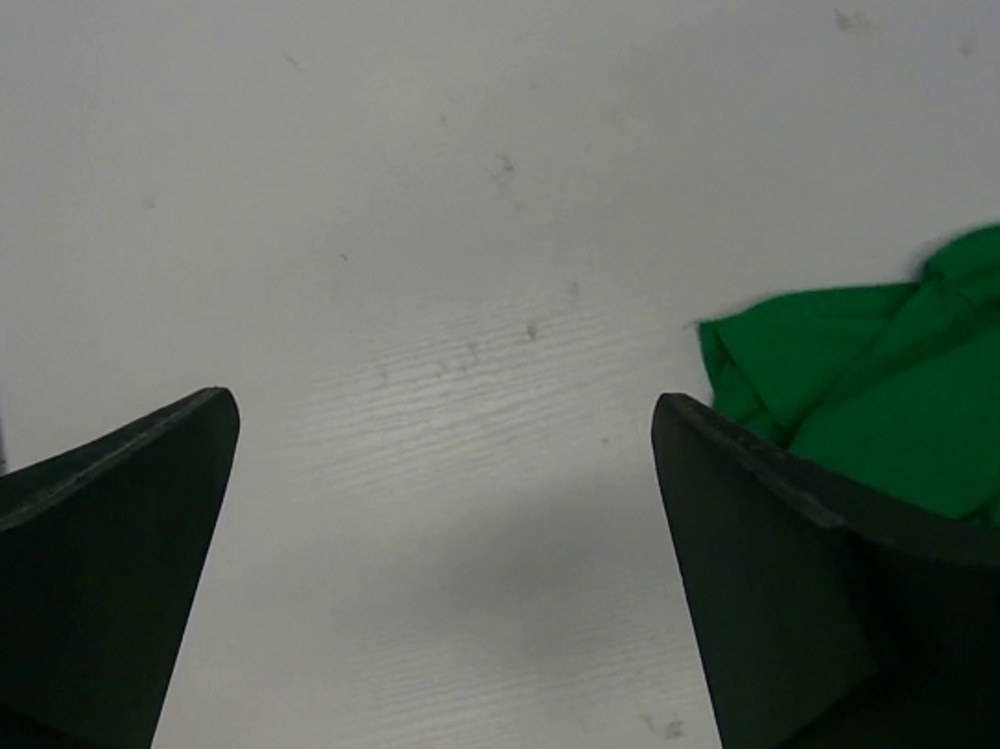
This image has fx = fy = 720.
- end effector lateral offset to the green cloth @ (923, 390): 21.3 centimetres to the right
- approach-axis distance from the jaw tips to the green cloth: 10.4 centimetres
